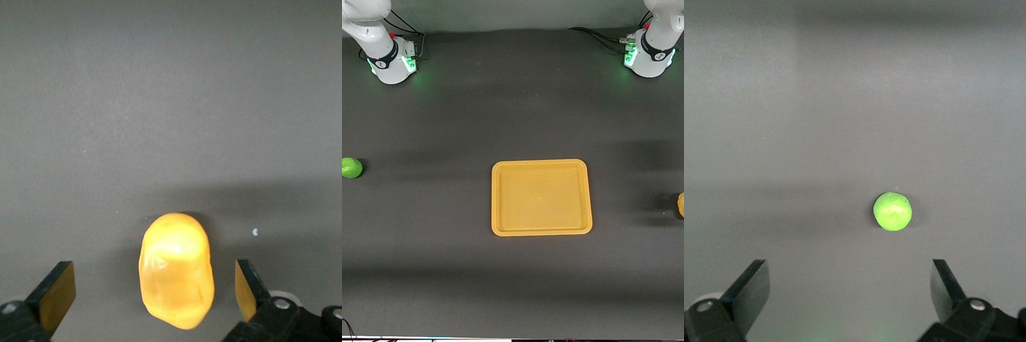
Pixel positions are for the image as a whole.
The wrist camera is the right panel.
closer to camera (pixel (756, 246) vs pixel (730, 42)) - Pixel (730, 42)
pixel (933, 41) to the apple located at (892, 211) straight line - 33 cm
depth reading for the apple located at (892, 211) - 52 cm
